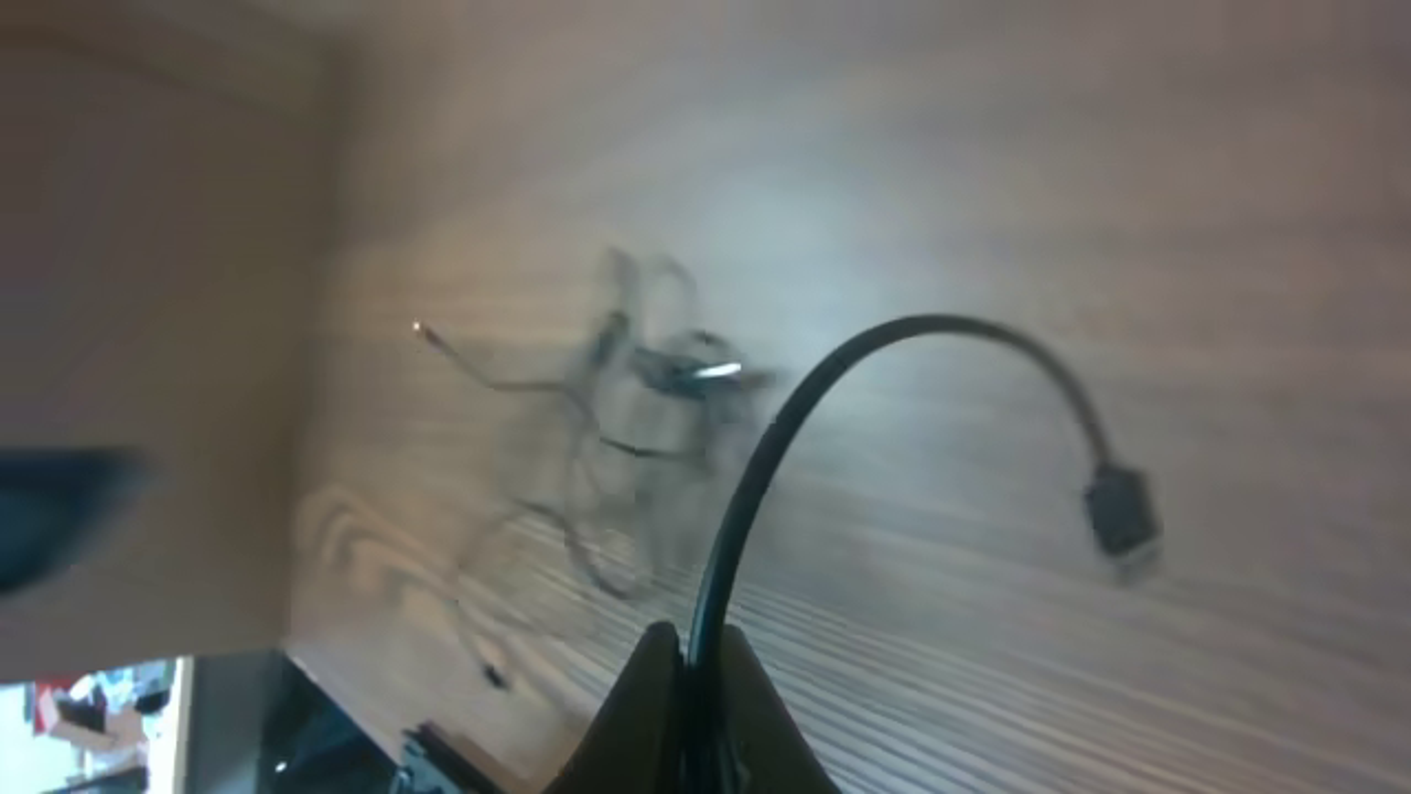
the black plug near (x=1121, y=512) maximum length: 3.3 cm
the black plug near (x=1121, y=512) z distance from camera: 27.5 cm
